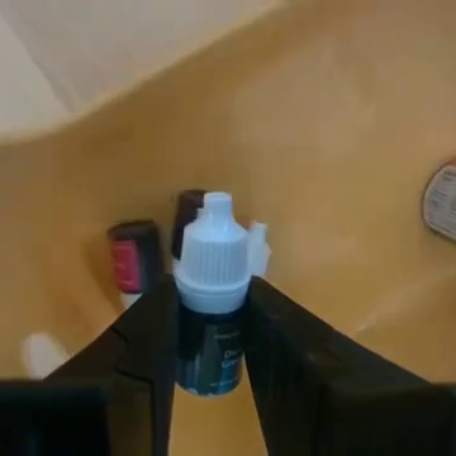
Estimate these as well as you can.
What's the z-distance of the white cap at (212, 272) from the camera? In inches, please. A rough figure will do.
approximately 4 in
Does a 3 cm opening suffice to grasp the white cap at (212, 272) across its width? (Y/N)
Y
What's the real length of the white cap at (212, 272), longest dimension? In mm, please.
approximately 27 mm
